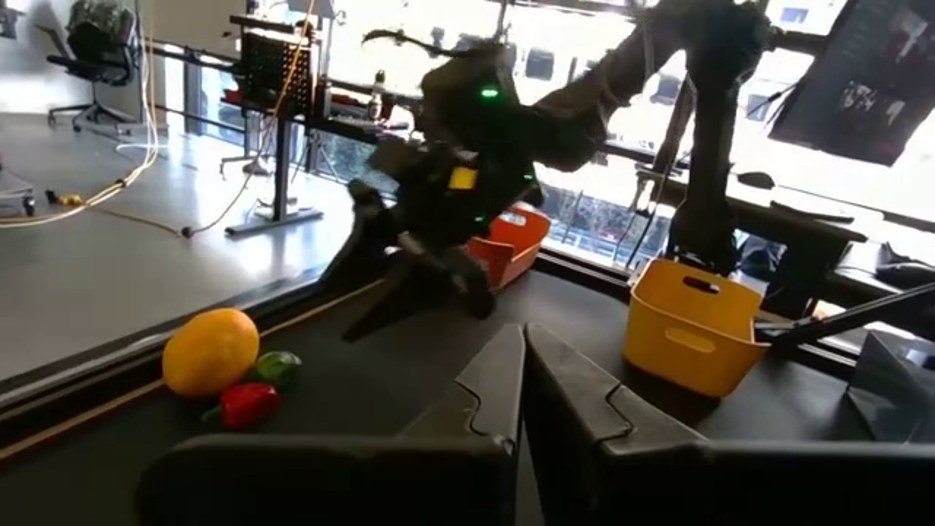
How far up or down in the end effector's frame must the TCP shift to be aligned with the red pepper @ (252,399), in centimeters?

14.7 centimeters down

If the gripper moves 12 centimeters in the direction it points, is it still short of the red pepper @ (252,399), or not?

Yes

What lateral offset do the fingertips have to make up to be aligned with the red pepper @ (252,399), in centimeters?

16.7 centimeters left

